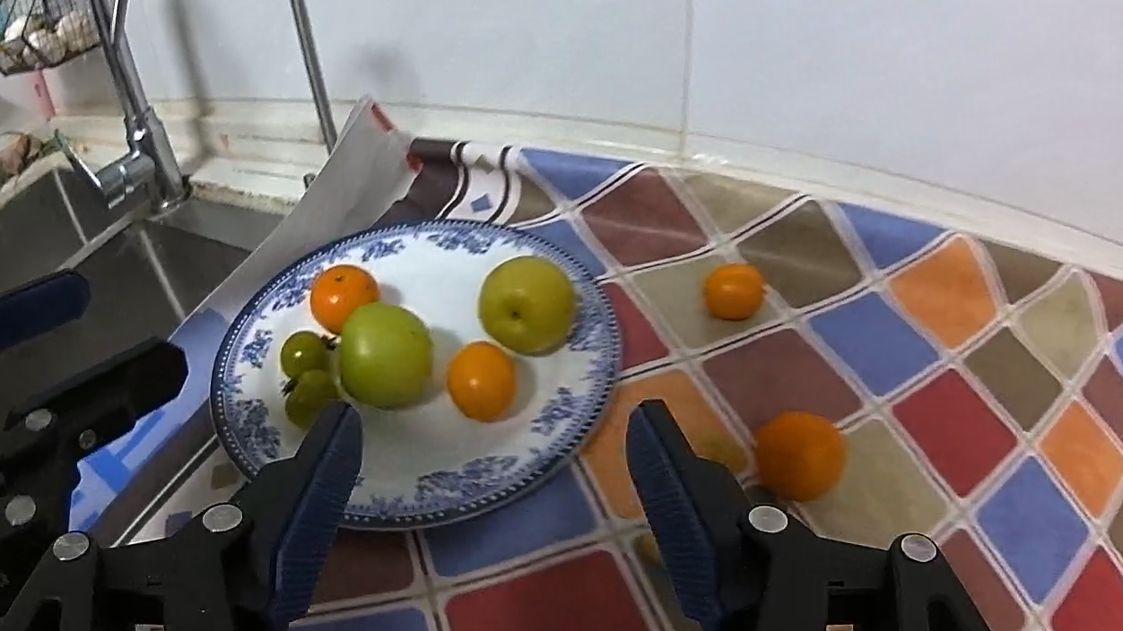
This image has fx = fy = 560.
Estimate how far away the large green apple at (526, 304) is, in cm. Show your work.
Actual size ≈ 4.8 cm
Opposite edges: (481, 289), (573, 320)
Size in pixels = √((573 - 481)² + (320 - 289)²) = 97 px
Distance = focal length × actual size / size in pixels = 560 × 4.8 / 97 = 27.7 cm
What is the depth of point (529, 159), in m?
0.38
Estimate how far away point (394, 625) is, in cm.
17.7
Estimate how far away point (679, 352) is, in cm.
27.6
